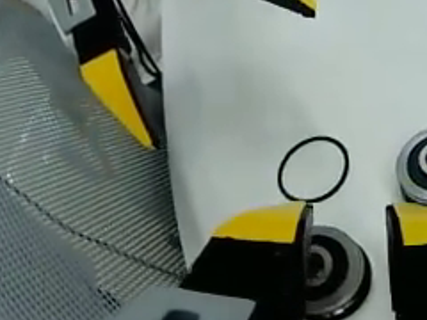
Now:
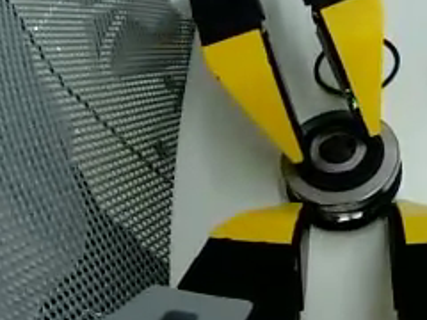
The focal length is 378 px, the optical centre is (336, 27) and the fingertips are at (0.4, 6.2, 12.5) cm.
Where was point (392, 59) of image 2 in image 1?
[341, 160]
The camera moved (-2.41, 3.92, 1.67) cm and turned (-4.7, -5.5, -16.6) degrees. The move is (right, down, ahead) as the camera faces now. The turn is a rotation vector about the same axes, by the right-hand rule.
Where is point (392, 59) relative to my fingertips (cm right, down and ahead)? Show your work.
Same point in image 1: (341, 160)
Lens distortion: too large to triangulate
Depth by eye ≈ 18.8 cm
Right of the camera = (x - centre x) × depth / focal length = (392 - 336) × 18.8 / 378 = 2.8 cm
Down from the camera = (y - centre y) × depth / focal length = (59 - 27) × 18.8 / 378 = 1.6 cm
From the fingertips = (right, down, depth) - fingertips = (2.8, 1.6, 18.8) - (0.4, 6.2, 12.5) = (2.4, -4.6, 6.3) cm
Would closing now pinch that exact spot? no
